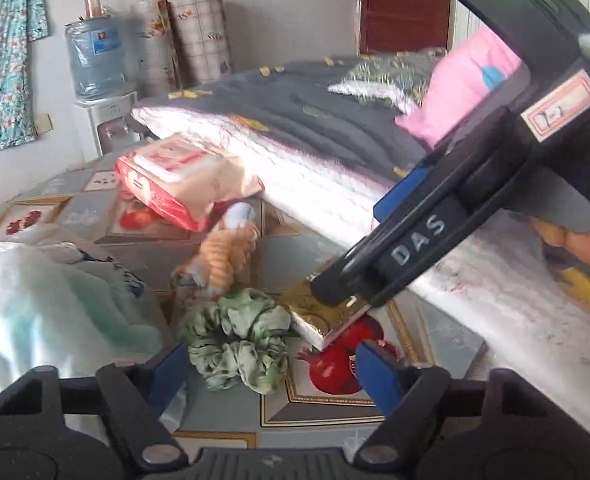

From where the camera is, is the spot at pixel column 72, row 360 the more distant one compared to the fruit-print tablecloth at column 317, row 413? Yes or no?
no
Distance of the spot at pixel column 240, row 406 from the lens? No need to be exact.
23cm
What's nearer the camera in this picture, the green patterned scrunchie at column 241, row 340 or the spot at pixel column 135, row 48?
the green patterned scrunchie at column 241, row 340
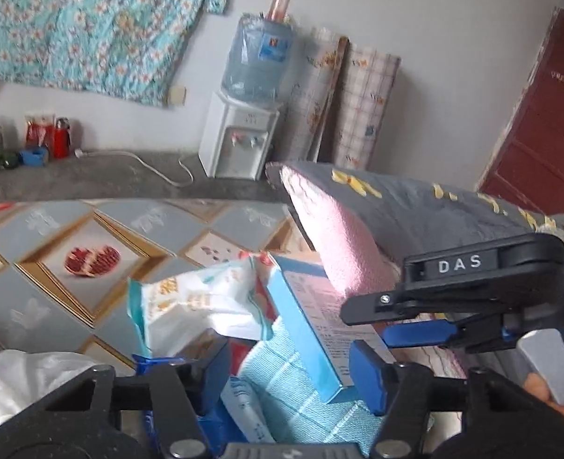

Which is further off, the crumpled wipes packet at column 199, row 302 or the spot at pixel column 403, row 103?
the spot at pixel column 403, row 103
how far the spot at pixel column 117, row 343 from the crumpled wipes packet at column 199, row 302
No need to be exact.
9cm
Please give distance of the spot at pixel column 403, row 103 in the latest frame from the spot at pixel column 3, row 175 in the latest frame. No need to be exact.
217cm
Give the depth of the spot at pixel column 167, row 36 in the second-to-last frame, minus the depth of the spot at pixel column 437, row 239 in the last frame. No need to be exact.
112cm
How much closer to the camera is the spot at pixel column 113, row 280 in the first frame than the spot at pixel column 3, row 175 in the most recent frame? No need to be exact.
100cm
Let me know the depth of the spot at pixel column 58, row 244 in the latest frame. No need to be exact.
34cm
